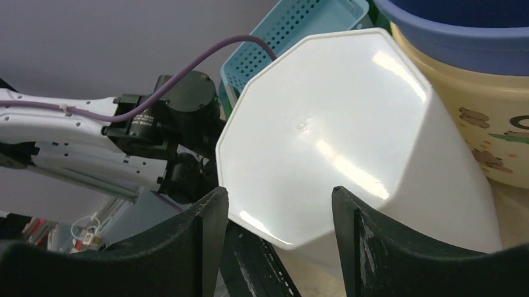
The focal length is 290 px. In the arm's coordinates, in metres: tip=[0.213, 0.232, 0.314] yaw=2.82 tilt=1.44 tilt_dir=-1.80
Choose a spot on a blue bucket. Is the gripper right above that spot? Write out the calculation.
Blue bucket: at (487, 36)
Spot straight below the gripper: (305, 205)
Offset right in the image ≈ 0.114 m
Offset up in the image ≈ 0.073 m
Image right, in the arm's axes = (cos(yaw), sin(yaw)) = (cos(2.82), sin(2.82)) = (-0.949, 0.316)
Image up, in the arm's axes = (-sin(yaw), cos(yaw)) = (-0.316, -0.949)
Move = offset right * image right + offset up * image up = 0.114 * (-0.949, 0.316) + 0.073 * (-0.316, -0.949) = (-0.131, -0.033) m
Target = tip + move = (0.213, 0.232) + (-0.131, -0.033) = (0.082, 0.199) m
Distance to move = sqrt((-0.131)^2 + (-0.033)^2) = 0.135 m
Lined up (within 0.02 m)? 0.135 >= 0.02, so no
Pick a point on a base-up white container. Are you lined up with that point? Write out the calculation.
Base-up white container: at (340, 121)
Spot straight below the gripper: (305, 205)
Offset right in the image ≈ 0.028 m
Offset up in the image ≈ 0.047 m
Image right, in the arm's axes = (cos(yaw), sin(yaw)) = (cos(2.82), sin(2.82)) = (-0.949, 0.316)
Image up, in the arm's axes = (-sin(yaw), cos(yaw)) = (-0.316, -0.949)
Move = offset right * image right + offset up * image up = 0.028 * (-0.949, 0.316) + 0.047 * (-0.316, -0.949) = (-0.041, -0.036) m
Target = tip + move = (0.213, 0.232) + (-0.041, -0.036) = (0.172, 0.196) m
Distance to move = sqrt((-0.041)^2 + (-0.036)^2) = 0.055 m
Lined up (within 0.02 m)? 0.055 >= 0.02, so no
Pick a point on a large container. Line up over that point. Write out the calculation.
Large container: at (501, 107)
Spot straight below the gripper: (305, 205)
Offset right in the image ≈ 0.117 m
Offset up in the image ≈ 0.072 m
Image right, in the arm's axes = (cos(yaw), sin(yaw)) = (cos(2.82), sin(2.82)) = (-0.949, 0.316)
Image up, in the arm's axes = (-sin(yaw), cos(yaw)) = (-0.316, -0.949)
Move = offset right * image right + offset up * image up = 0.117 * (-0.949, 0.316) + 0.072 * (-0.316, -0.949) = (-0.134, -0.031) m
Target = tip + move = (0.213, 0.232) + (-0.134, -0.031) = (0.079, 0.201) m
Distance to move = sqrt((-0.134)^2 + (-0.031)^2) = 0.138 m
Lined up before moving (within 0.02 m)? 0.138 >= 0.02, so no
